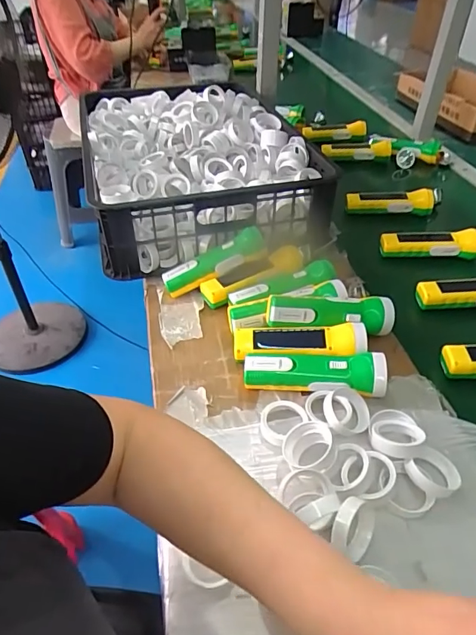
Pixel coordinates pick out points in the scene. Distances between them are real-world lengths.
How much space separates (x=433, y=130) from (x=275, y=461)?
1133 mm

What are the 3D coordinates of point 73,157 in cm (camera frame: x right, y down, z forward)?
(-69.4, -67.4, 189.7)

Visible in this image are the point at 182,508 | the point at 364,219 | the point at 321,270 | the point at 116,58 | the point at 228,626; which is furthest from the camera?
the point at 116,58

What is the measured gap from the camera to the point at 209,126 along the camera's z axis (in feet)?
2.94

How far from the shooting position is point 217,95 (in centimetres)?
96.1

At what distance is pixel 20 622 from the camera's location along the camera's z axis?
218mm

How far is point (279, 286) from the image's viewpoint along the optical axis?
658 mm

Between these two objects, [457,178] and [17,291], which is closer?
[457,178]

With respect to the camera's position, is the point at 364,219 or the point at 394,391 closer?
the point at 394,391

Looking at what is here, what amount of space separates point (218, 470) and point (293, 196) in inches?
20.15

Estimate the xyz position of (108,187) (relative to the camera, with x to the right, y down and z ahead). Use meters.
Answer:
(-0.227, -0.229, 0.789)

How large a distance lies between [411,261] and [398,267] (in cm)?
2.5

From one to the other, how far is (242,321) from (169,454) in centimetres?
30.9

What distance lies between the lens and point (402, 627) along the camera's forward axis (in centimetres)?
20.2

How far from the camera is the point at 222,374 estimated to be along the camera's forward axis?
0.57 meters

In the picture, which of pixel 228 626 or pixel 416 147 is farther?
pixel 416 147

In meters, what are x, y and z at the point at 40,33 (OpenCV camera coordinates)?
(-0.725, -1.039, 1.646)

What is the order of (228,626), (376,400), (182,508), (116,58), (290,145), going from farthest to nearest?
(116,58), (290,145), (376,400), (228,626), (182,508)

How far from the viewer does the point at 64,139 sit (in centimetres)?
199.0

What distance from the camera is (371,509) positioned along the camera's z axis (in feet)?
1.40

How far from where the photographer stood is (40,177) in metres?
2.64

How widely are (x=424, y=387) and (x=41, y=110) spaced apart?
2.46 metres

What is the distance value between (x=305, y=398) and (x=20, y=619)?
38.3 centimetres
